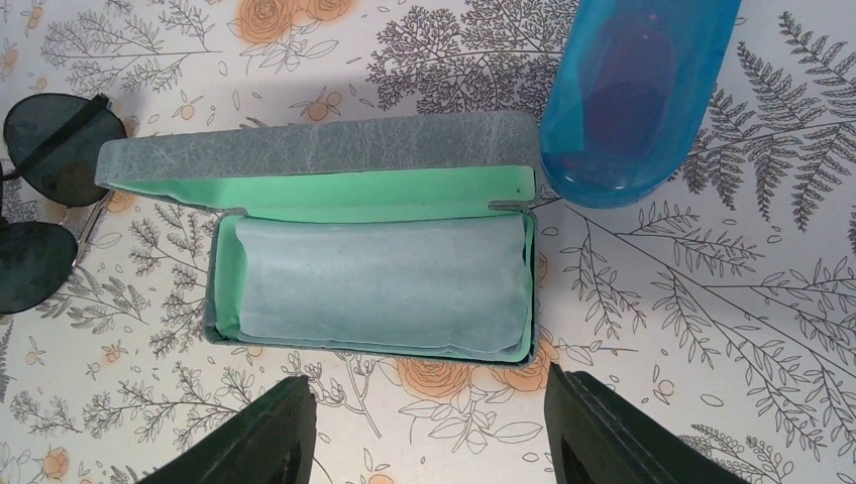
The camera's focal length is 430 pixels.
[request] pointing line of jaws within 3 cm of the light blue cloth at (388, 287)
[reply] no
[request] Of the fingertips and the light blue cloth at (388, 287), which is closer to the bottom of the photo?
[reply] the fingertips
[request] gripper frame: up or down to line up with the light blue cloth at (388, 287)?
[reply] down
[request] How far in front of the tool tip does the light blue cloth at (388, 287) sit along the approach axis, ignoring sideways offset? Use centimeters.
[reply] 10.2 cm
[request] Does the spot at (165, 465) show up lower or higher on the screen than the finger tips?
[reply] lower
